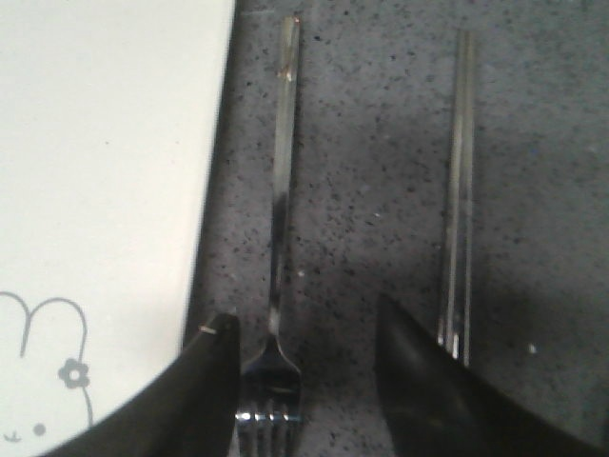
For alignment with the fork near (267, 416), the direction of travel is left.
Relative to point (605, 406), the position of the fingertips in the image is higher.
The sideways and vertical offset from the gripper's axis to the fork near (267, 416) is 0.016 metres left and 0.062 metres down.
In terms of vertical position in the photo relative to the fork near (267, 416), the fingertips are further up.
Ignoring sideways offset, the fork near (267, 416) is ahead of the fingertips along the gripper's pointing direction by 0.043 metres.
